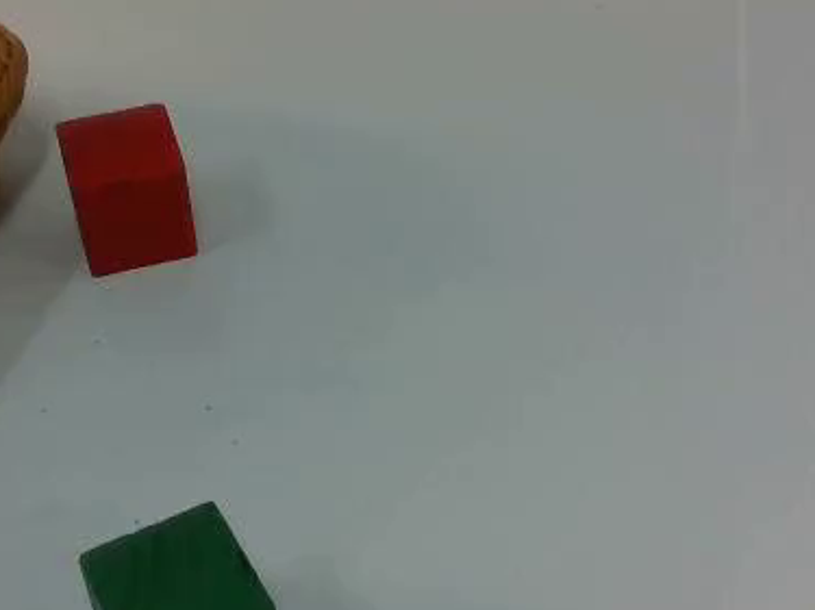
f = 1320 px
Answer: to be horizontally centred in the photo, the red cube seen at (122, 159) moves right.
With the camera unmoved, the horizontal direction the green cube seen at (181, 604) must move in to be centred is right.
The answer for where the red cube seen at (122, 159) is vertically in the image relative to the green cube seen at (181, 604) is up.
